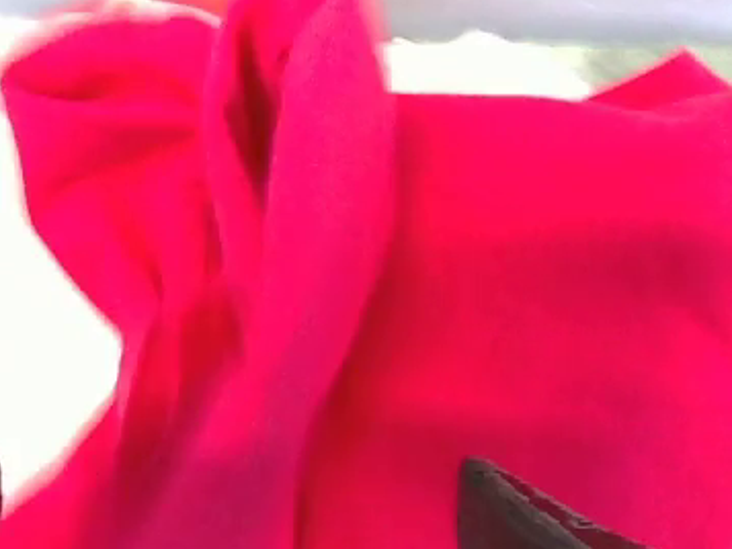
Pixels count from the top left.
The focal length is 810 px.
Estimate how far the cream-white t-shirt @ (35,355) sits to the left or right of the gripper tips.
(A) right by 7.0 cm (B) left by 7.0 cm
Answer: (B)
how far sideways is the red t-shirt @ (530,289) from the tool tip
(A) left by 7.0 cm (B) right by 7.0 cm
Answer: (B)
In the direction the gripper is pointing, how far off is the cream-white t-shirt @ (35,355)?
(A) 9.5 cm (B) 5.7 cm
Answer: (A)
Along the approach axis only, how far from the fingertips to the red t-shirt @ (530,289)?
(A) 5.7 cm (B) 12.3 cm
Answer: (A)
